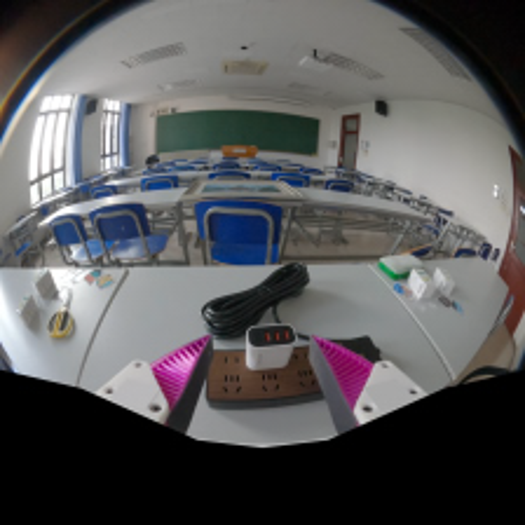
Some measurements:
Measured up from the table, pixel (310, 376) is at 3.4 centimetres.
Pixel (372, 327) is 0.0 centimetres above the table.
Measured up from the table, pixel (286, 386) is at 3.4 centimetres.
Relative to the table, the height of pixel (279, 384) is 3.4 centimetres.
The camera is 25.0 centimetres above the table.
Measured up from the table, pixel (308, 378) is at 3.5 centimetres.
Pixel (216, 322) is 3.2 centimetres above the table.
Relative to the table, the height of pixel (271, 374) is 3.4 centimetres.
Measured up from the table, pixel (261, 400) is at 2.8 centimetres.
